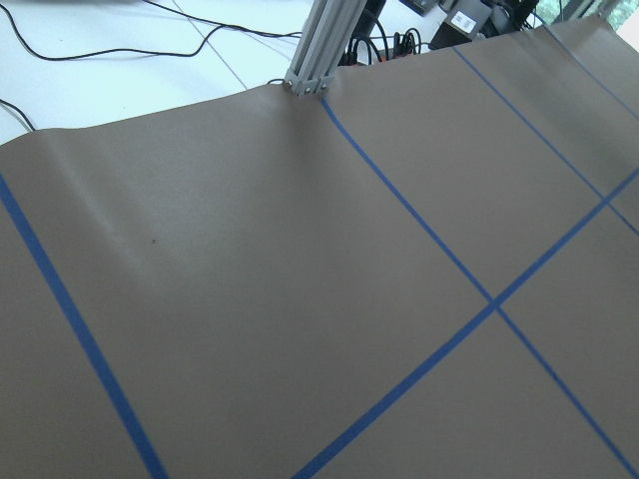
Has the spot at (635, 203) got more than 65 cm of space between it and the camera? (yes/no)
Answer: Yes.
